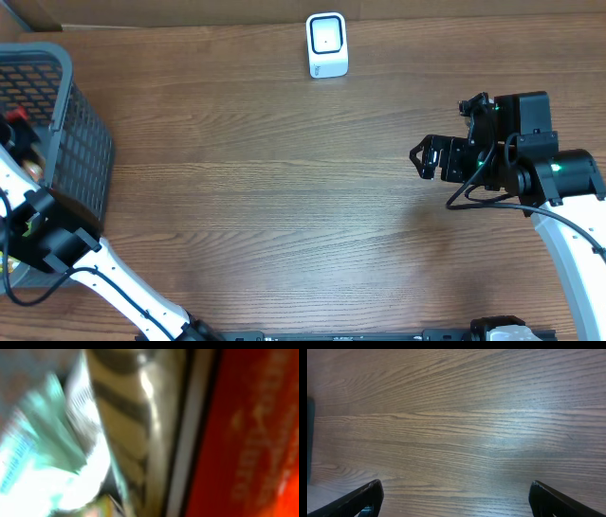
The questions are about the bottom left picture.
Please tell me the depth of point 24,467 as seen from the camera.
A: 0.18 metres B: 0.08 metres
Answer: A
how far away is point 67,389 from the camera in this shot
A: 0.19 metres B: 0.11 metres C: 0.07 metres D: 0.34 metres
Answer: A
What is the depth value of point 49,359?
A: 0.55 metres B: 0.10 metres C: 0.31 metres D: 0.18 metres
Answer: D
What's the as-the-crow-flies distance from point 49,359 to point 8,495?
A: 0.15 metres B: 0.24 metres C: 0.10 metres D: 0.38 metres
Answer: C
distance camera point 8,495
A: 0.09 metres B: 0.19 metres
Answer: B
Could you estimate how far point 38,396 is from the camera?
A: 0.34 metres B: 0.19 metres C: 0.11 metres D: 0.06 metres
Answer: B
